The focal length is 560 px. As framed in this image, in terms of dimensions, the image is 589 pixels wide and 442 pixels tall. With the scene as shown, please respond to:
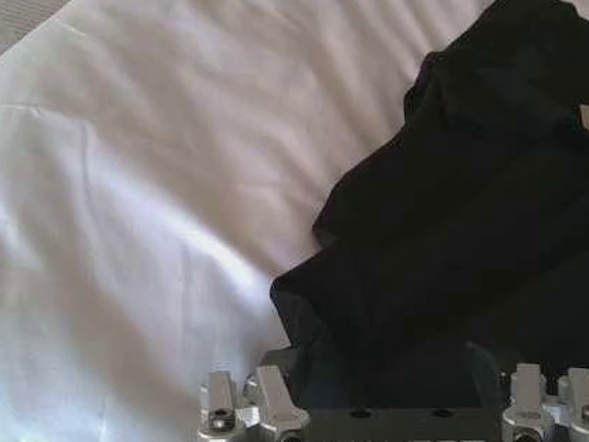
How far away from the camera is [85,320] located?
9.80 inches

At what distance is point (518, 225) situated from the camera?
0.345m

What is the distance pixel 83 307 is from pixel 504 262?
228 mm

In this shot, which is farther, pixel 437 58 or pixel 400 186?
pixel 437 58

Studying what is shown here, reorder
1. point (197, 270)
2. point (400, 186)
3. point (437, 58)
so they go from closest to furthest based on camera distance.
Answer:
point (197, 270) < point (400, 186) < point (437, 58)

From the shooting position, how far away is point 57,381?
229 millimetres

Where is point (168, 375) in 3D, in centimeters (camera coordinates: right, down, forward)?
(-5.3, 6.6, 24.3)

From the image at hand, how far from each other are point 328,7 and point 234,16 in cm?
10.3

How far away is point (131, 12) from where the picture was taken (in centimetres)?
43.7

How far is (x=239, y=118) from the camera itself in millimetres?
368

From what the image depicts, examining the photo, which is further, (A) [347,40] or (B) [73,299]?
(A) [347,40]

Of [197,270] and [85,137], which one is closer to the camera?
[197,270]

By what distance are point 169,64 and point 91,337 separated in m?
0.217

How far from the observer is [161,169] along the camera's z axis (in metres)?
0.320

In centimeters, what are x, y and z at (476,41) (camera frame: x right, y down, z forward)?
(17.2, -16.9, 51.3)

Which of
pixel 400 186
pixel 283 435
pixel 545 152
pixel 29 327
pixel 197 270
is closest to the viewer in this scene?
pixel 283 435

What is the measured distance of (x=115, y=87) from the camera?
0.362 meters

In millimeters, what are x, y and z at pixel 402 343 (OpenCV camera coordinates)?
(55, 62, 276)

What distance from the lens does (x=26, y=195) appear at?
28.8cm

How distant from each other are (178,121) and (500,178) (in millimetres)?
217

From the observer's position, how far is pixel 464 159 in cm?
38.3

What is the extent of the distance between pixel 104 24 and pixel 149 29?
31 millimetres

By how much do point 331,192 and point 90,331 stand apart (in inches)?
6.07
